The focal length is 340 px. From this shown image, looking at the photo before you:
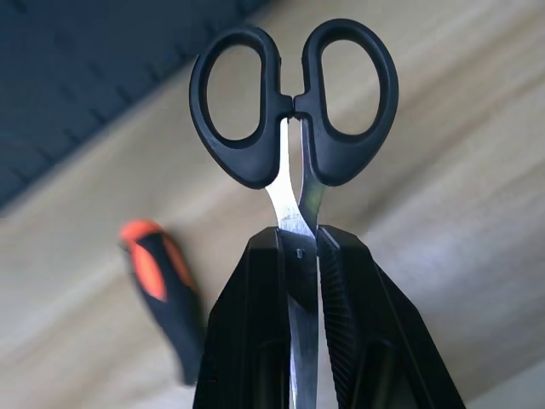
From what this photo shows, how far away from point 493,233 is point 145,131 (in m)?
0.220

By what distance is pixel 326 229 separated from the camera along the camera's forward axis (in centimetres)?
9.3

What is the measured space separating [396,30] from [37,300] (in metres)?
0.289

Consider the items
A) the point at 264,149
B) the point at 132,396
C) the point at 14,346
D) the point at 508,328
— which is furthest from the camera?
the point at 14,346

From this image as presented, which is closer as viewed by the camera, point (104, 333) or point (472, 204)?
point (472, 204)

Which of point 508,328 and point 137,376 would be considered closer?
point 508,328

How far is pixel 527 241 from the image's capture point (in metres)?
0.137

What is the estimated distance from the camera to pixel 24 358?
0.215 metres

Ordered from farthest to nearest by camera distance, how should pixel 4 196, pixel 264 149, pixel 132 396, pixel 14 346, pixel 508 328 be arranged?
pixel 4 196 → pixel 14 346 → pixel 132 396 → pixel 508 328 → pixel 264 149

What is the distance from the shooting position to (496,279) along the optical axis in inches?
5.37

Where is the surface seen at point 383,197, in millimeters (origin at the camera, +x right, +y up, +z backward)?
(54, 4, -163)

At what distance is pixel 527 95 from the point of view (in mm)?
156

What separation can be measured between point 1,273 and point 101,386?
0.134 meters

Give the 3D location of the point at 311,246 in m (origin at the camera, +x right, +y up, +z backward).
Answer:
(0.011, -0.012, -0.096)

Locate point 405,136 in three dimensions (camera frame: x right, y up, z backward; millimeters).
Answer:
(68, 35, -169)

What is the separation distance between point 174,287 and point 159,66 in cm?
15.2

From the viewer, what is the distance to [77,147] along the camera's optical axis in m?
0.249

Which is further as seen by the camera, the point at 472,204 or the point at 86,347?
the point at 86,347

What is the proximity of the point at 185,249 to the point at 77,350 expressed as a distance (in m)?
0.093

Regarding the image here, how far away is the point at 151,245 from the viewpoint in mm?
170

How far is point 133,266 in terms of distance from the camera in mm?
170

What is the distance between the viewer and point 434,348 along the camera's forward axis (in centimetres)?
6.1

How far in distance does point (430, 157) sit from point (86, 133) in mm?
230
